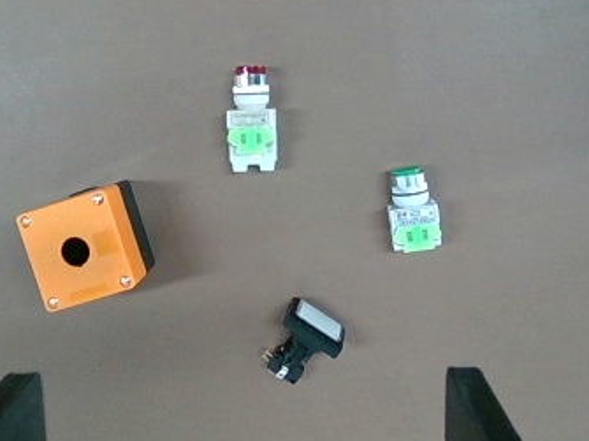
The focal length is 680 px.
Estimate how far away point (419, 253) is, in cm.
55.2
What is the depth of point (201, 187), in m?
0.557
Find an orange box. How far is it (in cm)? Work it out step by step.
Pixel: (88, 252)
Endpoints: (30, 265), (143, 227)
Span in the image = √((143 − 30)² + (265 − 227)²) = 119 px
Actual span ≈ 8.8 cm
Depth = focal length × actual span ÷ span in the image = 680 × 8.8 ÷ 119 = 50.3 cm
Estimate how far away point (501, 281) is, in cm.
55.1
